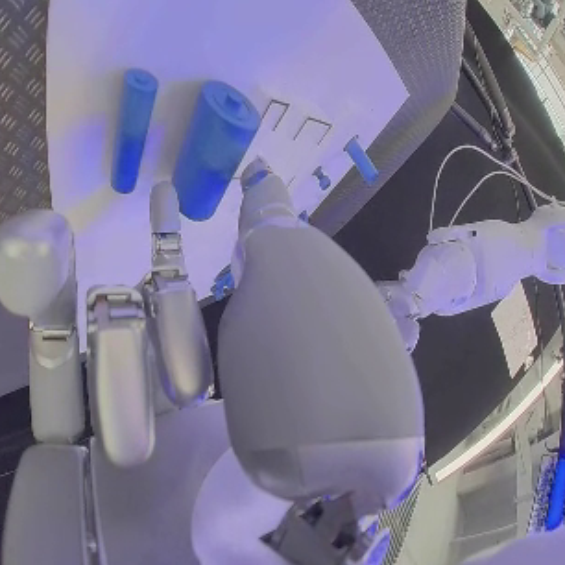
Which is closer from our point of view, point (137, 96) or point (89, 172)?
point (137, 96)

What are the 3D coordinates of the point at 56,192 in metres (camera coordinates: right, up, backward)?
(-0.111, 0.035, -0.086)

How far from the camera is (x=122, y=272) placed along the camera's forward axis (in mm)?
182

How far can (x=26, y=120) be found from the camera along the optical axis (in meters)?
0.055

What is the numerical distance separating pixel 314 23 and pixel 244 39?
50mm

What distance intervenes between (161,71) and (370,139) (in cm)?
31.2

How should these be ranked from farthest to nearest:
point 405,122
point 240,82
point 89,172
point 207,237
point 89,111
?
1. point 405,122
2. point 207,237
3. point 240,82
4. point 89,172
5. point 89,111

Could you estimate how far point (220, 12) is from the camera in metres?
0.081

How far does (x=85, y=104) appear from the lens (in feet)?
0.227

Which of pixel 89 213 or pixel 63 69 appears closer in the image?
pixel 63 69

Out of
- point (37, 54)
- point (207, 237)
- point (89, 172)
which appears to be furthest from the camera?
point (207, 237)

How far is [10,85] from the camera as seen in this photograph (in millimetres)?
41

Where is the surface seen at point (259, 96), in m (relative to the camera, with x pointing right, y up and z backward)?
(-0.010, 0.091, -0.137)

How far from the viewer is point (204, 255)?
0.900ft

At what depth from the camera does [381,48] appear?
0.180 meters

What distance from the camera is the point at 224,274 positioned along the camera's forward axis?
1.181 feet

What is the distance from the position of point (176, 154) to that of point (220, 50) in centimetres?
5.6

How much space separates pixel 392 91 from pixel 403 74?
2.2cm

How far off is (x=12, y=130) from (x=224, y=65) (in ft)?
0.339

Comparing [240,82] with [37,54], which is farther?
[240,82]

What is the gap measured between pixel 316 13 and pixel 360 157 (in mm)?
166

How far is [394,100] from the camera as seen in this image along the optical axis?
280 mm

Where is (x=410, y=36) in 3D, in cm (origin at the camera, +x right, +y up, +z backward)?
(14.1, 18.7, -19.0)
